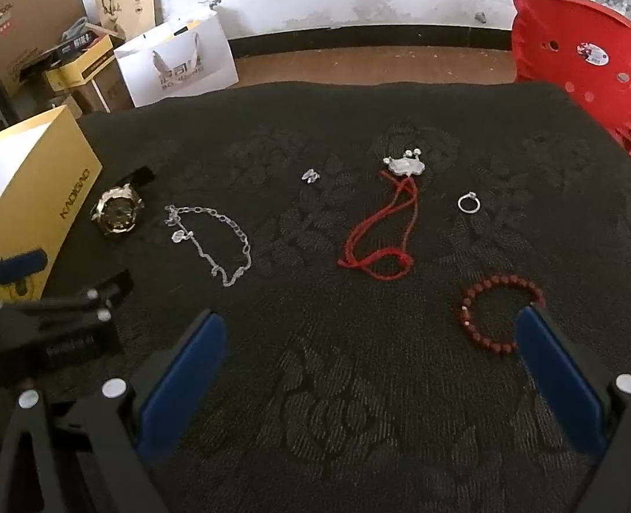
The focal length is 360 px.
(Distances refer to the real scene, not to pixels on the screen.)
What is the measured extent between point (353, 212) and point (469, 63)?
1.320 m

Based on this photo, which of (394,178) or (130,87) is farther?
(130,87)

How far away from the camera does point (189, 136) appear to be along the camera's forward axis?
1.353ft

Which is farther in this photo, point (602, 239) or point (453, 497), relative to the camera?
point (602, 239)

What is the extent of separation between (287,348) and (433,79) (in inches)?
49.79

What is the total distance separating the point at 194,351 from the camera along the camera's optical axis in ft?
0.317

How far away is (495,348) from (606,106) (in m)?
0.564

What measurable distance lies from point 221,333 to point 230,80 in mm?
1477

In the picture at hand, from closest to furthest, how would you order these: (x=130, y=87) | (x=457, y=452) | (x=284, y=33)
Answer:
(x=457, y=452) → (x=130, y=87) → (x=284, y=33)

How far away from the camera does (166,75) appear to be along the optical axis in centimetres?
114.2

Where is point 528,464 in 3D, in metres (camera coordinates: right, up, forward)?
(0.126, -0.139, 0.168)

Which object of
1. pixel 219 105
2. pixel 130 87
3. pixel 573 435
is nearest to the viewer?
pixel 573 435

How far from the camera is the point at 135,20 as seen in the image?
3.979ft

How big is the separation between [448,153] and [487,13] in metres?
1.369

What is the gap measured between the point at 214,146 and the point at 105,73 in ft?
4.279

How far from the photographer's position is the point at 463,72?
1182 millimetres

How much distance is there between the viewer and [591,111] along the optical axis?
0.471 metres

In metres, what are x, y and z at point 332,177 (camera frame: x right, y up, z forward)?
(0.016, 0.075, 0.330)

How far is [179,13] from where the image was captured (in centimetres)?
133.2

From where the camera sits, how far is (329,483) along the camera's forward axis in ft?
0.627

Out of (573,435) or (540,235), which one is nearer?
(573,435)

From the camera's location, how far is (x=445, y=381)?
21.3cm

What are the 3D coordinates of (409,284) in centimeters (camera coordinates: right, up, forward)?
(6.9, -2.2, 25.7)
